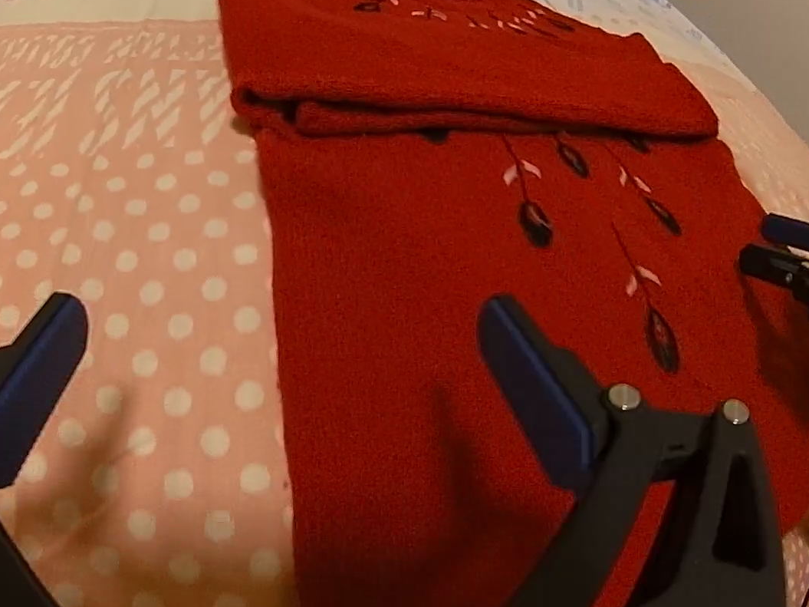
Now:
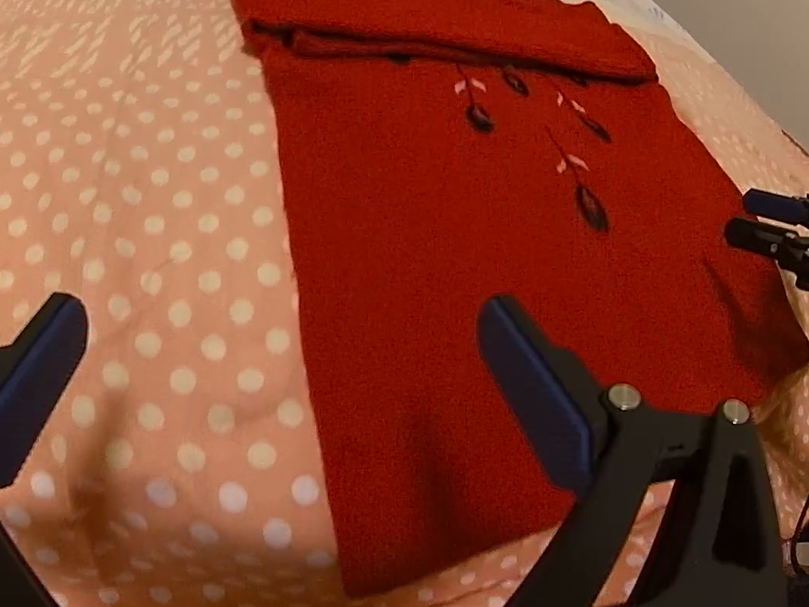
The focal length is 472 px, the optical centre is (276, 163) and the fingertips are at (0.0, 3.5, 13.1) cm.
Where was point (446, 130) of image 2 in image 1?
[494, 243]
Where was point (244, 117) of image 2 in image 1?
[229, 233]
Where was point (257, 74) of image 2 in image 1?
[249, 161]
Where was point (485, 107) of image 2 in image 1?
[541, 202]
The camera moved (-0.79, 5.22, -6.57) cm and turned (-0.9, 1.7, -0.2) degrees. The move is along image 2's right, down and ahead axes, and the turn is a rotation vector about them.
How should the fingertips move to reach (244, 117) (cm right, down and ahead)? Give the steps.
Same point in image 1: (229, 233)
Lens distortion: small
Without the rotation = (229, 233) rotated by (0.9, -1.7, 0.2) degrees = (215, 225)
Shift in y = 225 - 117 = 108 px
Pixels from centre = 225 - 163 = 62 px
Depth = (focal length * move down - pixels from centre * move ahead) / shift = (472 * 5.22 - 62 * (-6.57)) / 108 = (2463.84 - (-407.34)) / 108 = 2871.18 / 108 = 26.6 cm
Right of the camera = (x - centre x) * depth / focal length = (244 - 276) * 26.6 / 472 = -1.8 cm
Down from the camera = (y - centre y) * depth / focal length = (117 - 163) * 26.6 / 472 = -2.6 cm
Offset = (right, down, depth) - fingertips = (-1.8, -2.6, 26.6) - (0.0, 3.5, 13.1) = (-1.8, -6.1, 13.5) cm
Between the fingers? no
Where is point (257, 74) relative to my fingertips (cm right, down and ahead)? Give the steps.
Same point in image 1: (249, 161)
Lens distortion: small
Without the rotation = (249, 161) rotated by (0.9, -1.7, 0.2) degrees = (235, 153)
Shift in y = 153 - 74 = 79 px
Pixels from centre = 153 - 163 = -10 px
Depth = (focal length * move down - pixels from centre * move ahead) / shift = (472 * 5.22 - (-10) * (-6.57)) / 79 = (2463.84 - 65.7) / 79 = 2398.14 / 79 = 30.4 cm
Right of the camera = (x - centre x) * depth / focal length = (257 - 276) * 30.4 / 472 = -1.2 cm
Down from the camera = (y - centre y) * depth / focal length = (74 - 163) * 30.4 / 472 = -5.7 cm
Offset = (right, down, depth) - fingertips = (-1.2, -5.7, 30.4) - (0.0, 3.5, 13.1) = (-1.2, -9.2, 17.3) cm
Between the fingers? no
